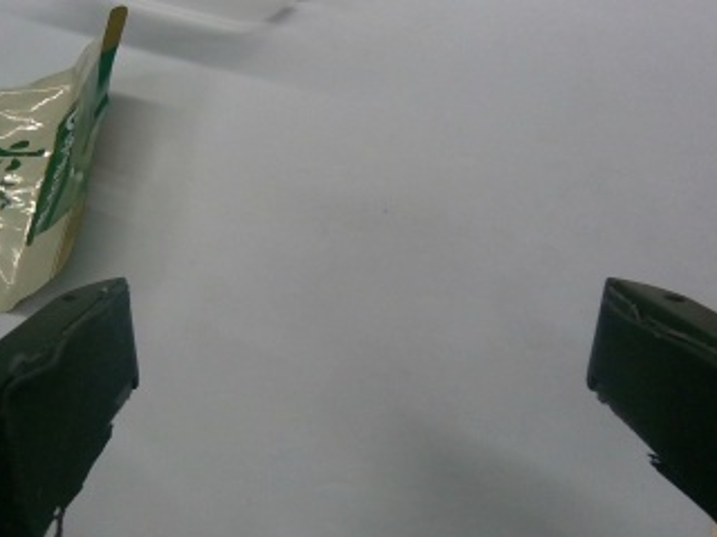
> Compared with the surface at (63, 392), is the surface at (187, 350) farther from the camera? Answer yes or no.
Yes.
> Please report the distance between the lens and the surface at (106, 267). A rough figure will do.
0.17 m.
> How far does the surface at (370, 233) lie from the point of view of this shot? A rough figure will do.
0.18 m.
> Along the viewing direction, how far away is the surface at (617, 229)? A rough figure will do.
0.18 m.
> What's the length of the vector from the surface at (511, 258) to the surface at (617, 229)? A rough figure will do.
0.04 m.
> Does the gap between the lens and the surface at (511, 258) exceed 0.3 m? Answer yes or no.
No.
> camera to the surface at (144, 267) distance pls
A rough figure will do.
0.17 m.
> Roughly how far is the surface at (187, 350) from the surface at (144, 267) in the actual scene? A rough figure will do.
0.04 m.
